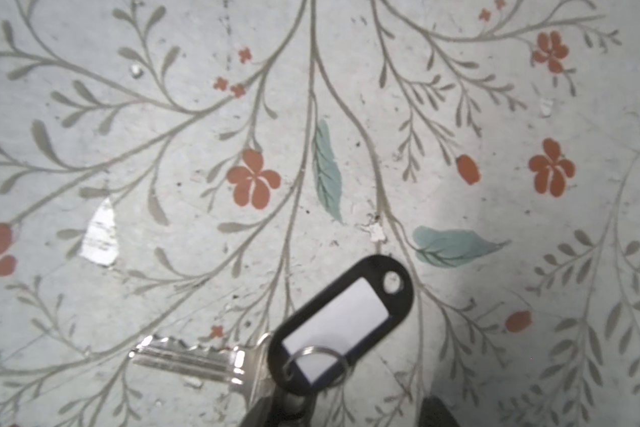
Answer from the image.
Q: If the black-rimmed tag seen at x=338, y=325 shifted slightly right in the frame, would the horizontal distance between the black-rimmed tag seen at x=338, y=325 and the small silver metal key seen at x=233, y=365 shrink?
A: No
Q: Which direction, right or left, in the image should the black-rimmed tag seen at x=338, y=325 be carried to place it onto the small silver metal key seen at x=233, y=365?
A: Left
